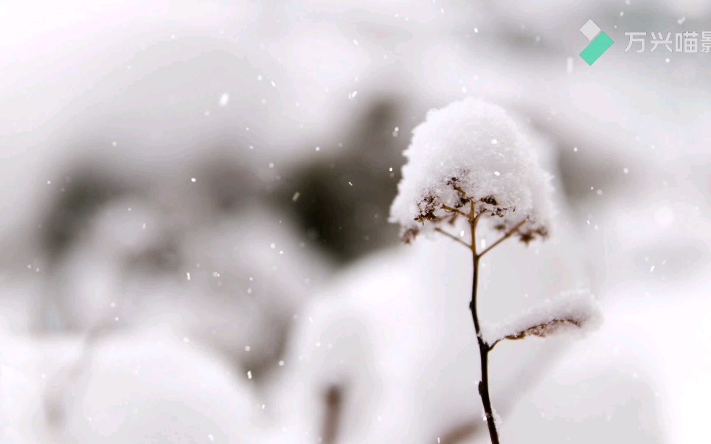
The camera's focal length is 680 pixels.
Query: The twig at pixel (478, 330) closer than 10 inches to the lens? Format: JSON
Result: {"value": true}
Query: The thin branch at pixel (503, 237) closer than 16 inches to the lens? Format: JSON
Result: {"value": true}
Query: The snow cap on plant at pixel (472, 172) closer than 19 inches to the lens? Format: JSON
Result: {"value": true}
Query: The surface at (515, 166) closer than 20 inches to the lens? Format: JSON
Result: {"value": true}
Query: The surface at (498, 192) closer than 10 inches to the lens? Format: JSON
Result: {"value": true}
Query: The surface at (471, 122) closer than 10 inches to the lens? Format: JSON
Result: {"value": true}
